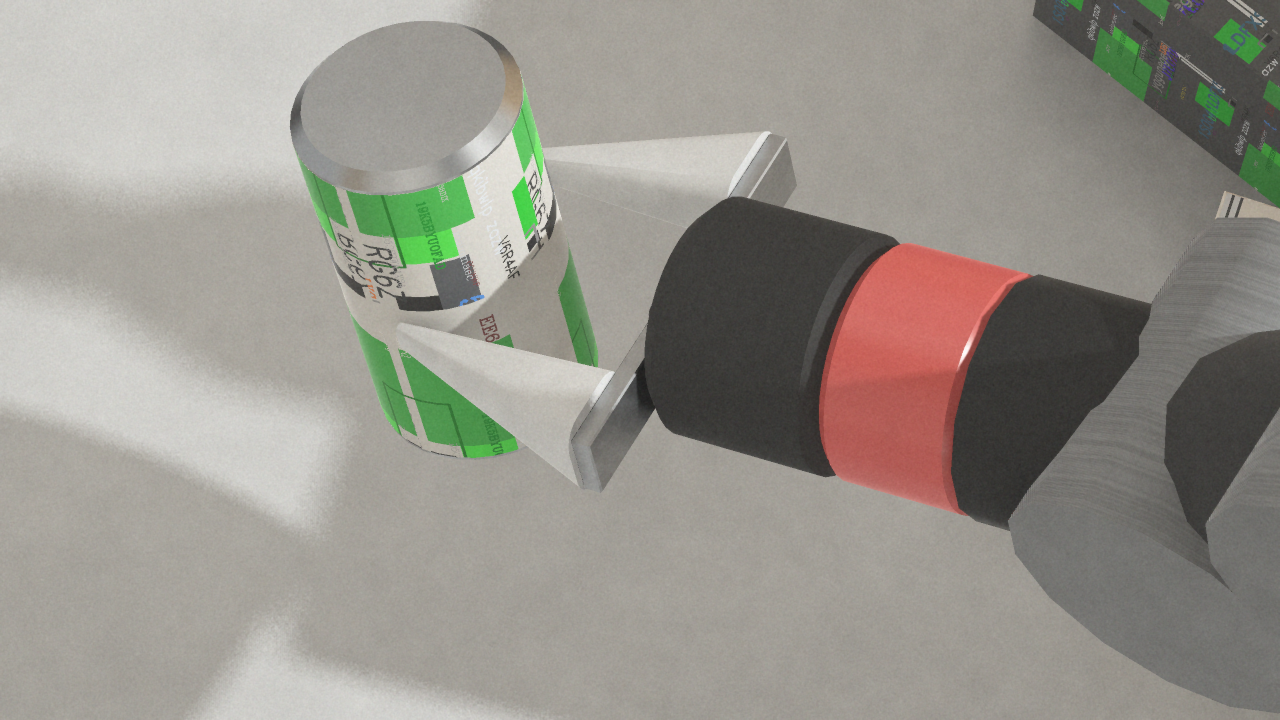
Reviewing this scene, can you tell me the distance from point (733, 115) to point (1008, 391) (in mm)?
406

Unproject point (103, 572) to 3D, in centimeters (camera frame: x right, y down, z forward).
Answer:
(-17.8, 7.1, 153.2)

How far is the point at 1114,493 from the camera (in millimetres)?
1169

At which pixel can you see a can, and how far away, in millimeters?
(438, 217), 1264 millimeters

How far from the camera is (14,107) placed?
1596 mm

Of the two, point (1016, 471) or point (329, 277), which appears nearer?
point (1016, 471)

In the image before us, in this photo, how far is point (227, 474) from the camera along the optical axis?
1.545 meters

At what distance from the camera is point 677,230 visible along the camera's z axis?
5.187 feet

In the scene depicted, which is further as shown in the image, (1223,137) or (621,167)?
(1223,137)

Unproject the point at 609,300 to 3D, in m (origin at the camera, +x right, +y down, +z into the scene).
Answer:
(-0.010, -0.020, 1.571)

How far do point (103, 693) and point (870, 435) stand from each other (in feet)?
1.256

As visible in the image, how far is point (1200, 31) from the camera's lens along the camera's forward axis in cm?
152.9

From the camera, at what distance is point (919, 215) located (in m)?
1.584

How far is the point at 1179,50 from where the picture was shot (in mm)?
1550

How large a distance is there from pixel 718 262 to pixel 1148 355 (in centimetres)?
12.5

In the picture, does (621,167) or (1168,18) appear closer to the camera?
(621,167)

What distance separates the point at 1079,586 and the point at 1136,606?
0.019 meters

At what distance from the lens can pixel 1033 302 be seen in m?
1.221
